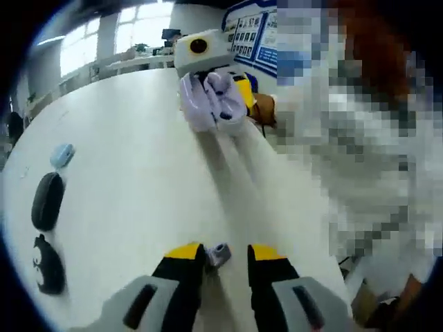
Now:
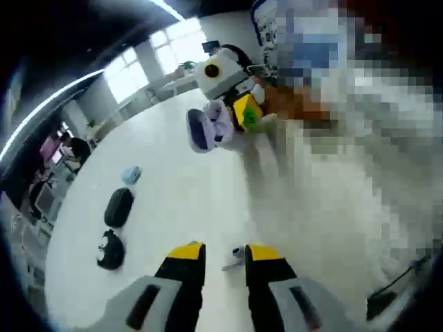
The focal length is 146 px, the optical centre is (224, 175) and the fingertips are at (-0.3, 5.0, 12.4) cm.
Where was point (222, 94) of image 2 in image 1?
[196, 73]
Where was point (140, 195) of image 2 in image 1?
[71, 183]
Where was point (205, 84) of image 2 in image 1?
[181, 60]
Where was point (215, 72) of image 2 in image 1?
[203, 47]
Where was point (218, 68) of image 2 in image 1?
[206, 44]
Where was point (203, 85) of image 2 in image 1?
[178, 60]
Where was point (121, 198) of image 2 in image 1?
[49, 187]
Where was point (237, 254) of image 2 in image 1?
[218, 252]
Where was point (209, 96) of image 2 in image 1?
[181, 72]
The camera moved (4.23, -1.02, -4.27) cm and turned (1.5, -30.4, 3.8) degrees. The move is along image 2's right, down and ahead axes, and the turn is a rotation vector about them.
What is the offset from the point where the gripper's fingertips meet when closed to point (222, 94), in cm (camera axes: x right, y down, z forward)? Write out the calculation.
In image 1: (196, 73)
Lens distortion: too large to triangulate
Estimated depth ~ 21.0 cm
Right of the camera ~ -0.3 cm
Down from the camera ~ -13.2 cm
From the fingertips = (right, down, depth) - fingertips = (-0.3, -13.2, 21.0) - (-0.3, 5.0, 12.4) = (0.0, -18.2, 8.6) cm
Is that point where the fingertips would close? no
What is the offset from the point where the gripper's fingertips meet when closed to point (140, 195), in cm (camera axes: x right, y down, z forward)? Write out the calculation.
In image 1: (71, 183)
Lens distortion: too large to triangulate
Estimated depth ~ 26.0 cm
Right of the camera ~ -17.1 cm
Down from the camera ~ 3.9 cm
From the fingertips = (right, down, depth) - fingertips = (-17.1, 3.9, 26.0) - (-0.3, 5.0, 12.4) = (-16.8, -1.1, 13.6) cm
Is that point where the fingertips would close? no
